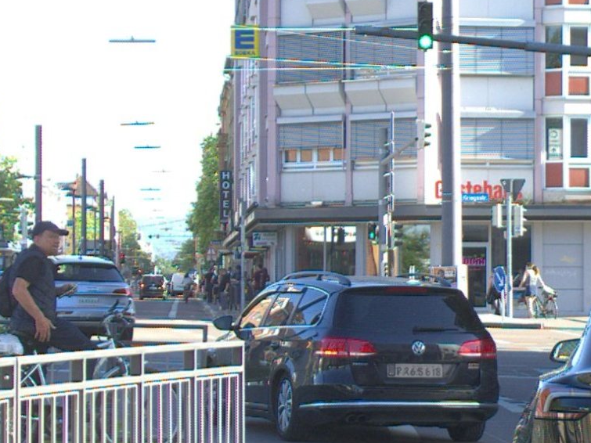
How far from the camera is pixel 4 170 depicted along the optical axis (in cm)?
4461

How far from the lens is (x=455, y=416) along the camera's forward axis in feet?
71.7

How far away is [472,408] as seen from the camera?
2194 cm

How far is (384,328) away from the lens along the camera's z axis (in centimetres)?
2191

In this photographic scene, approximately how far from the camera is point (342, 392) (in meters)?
21.8

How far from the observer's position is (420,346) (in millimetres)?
21814

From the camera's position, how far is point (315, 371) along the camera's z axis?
22.0 m
